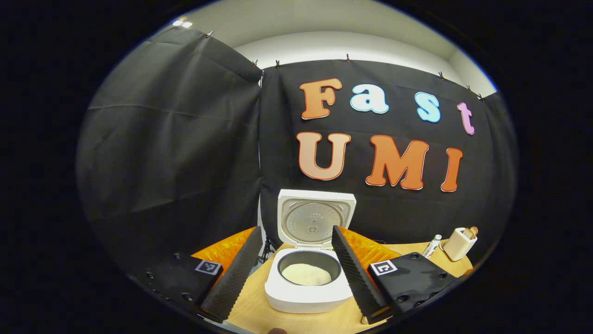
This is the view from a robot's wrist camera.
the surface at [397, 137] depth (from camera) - 27.7 in
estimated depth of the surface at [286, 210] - 17.7 in
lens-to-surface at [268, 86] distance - 39.6 in
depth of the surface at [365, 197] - 31.4 in
